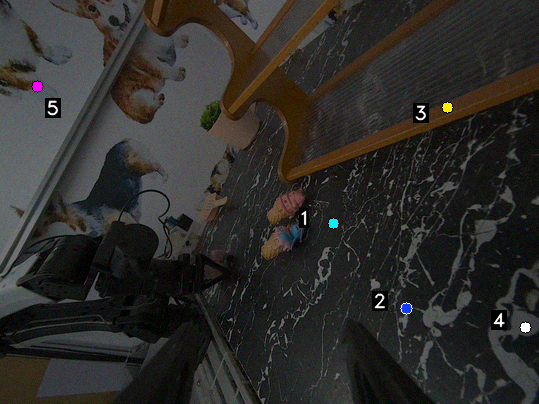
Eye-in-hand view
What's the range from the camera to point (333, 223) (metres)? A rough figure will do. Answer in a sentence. The camera sees point (333, 223) at a depth of 0.31 m.
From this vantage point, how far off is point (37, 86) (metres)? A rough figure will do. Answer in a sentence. In this image, the depth of point (37, 86) is roughly 0.58 m.
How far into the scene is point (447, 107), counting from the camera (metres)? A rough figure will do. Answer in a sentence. The camera sees point (447, 107) at a depth of 0.22 m.
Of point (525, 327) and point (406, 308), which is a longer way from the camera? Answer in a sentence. In this photo, of point (525, 327) and point (406, 308), the more distant one is point (406, 308).
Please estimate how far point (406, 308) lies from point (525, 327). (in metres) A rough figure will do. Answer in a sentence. The direct distance between point (406, 308) and point (525, 327) works out to 0.07 m.
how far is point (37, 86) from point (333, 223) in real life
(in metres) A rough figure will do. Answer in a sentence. Measured point to point, point (333, 223) and point (37, 86) are 0.79 m apart.
